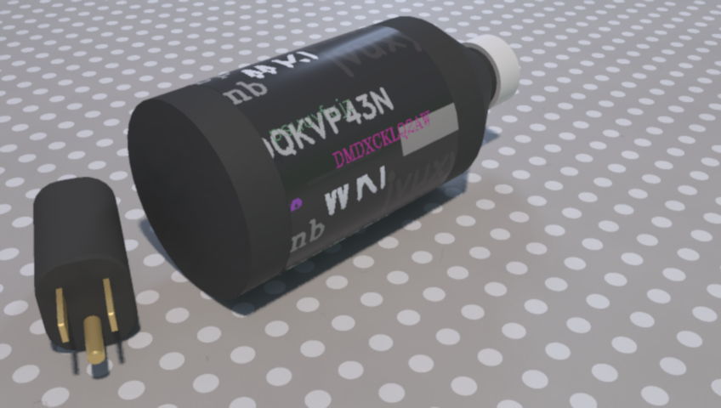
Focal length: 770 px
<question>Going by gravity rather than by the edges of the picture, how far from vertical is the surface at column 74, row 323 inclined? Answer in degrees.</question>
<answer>0 deg</answer>
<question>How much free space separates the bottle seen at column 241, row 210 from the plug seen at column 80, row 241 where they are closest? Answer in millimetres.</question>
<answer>7 millimetres</answer>
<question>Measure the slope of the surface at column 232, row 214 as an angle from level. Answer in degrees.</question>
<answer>90 deg</answer>
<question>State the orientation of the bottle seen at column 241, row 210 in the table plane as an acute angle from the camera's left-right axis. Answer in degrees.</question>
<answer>44 deg</answer>
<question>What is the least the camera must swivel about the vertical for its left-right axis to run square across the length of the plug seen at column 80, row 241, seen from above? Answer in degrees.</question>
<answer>20 deg</answer>
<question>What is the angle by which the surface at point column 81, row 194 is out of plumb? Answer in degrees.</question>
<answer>85 deg</answer>
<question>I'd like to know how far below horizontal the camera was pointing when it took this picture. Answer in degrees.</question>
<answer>32 deg</answer>
